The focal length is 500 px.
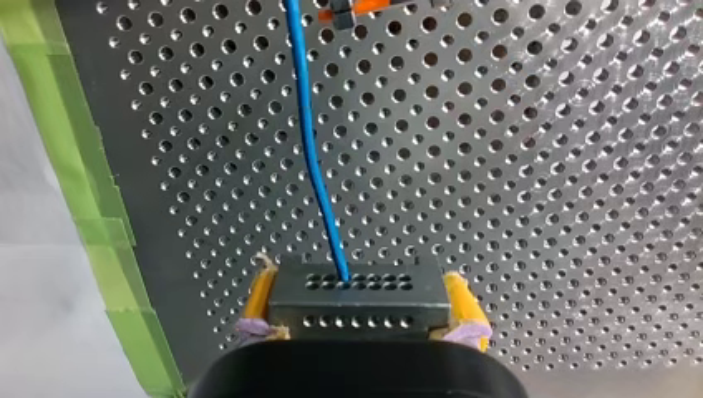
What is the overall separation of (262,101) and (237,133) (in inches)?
1.14

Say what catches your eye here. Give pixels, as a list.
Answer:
- dark grey perforated connector (357,297)
- blue cable (310,141)
- orange clip (365,7)

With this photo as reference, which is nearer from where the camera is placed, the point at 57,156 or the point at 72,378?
the point at 57,156

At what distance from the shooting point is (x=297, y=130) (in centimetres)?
32.8

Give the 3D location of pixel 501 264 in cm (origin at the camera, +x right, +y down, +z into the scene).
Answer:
(11.1, 3.9, 37.4)

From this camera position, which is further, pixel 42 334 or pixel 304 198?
pixel 42 334

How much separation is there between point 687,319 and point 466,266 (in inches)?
7.07

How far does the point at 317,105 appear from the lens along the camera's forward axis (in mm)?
318

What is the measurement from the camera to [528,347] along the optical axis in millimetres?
417

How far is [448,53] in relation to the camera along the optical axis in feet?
0.974

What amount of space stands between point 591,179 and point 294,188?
7.94 inches

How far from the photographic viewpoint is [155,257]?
391 millimetres

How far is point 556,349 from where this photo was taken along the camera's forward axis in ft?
1.363

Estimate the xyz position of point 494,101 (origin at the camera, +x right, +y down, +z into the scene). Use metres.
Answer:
(0.088, -0.069, 0.310)

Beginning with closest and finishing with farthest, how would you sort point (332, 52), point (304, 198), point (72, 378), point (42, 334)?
point (332, 52) < point (304, 198) < point (42, 334) < point (72, 378)

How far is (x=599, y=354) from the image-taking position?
0.415 meters

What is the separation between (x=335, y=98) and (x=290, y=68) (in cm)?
3.4

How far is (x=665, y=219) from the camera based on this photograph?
346 millimetres
